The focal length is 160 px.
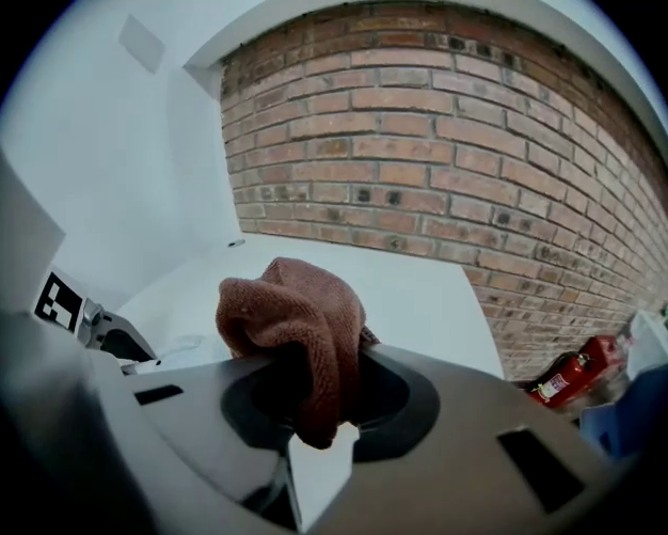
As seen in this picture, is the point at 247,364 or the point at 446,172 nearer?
the point at 247,364

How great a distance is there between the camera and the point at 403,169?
1.095 ft

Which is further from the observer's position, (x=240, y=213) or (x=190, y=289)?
(x=240, y=213)

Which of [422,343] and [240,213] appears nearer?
[422,343]

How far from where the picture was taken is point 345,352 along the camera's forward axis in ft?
0.278

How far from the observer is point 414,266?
1.286 feet

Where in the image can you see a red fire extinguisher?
(566, 377)

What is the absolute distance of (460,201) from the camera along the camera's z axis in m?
0.320

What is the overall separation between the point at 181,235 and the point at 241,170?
310 mm

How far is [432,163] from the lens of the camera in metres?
0.304

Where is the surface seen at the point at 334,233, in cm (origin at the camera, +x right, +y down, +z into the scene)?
(0.2, -10.4, 48.6)

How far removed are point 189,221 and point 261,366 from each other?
62.7cm

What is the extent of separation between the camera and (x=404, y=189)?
1.171 feet

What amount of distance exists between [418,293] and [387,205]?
23.0cm

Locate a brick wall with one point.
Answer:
[438,136]

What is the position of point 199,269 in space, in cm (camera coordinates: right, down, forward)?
(-39.9, 0.8, 39.7)

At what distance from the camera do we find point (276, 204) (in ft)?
1.653

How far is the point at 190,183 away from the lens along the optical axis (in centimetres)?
40.1

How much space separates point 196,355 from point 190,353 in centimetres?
1.4
